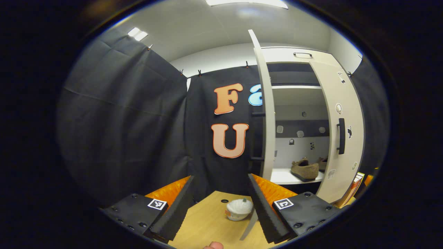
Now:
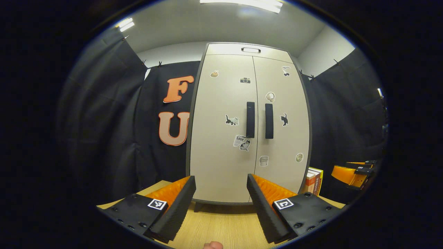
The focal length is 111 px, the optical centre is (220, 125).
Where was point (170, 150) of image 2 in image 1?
[225, 162]
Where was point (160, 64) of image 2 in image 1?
[199, 72]
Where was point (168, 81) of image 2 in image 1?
[215, 90]
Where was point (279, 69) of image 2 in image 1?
[336, 76]
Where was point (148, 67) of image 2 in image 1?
[187, 77]
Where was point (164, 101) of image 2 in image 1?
[215, 112]
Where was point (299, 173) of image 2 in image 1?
[350, 180]
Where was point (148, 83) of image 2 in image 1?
[193, 94]
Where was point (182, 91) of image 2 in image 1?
[233, 101]
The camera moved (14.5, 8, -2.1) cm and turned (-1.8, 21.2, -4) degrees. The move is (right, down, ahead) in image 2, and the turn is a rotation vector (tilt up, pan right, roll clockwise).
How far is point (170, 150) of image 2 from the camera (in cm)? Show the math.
In image 1: (225, 162)
Lens distortion: too large to triangulate
Estimated depth ≈ 91.1 cm
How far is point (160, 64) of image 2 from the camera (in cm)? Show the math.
In image 1: (199, 72)
Lens distortion: too large to triangulate
Estimated depth ≈ 105.2 cm
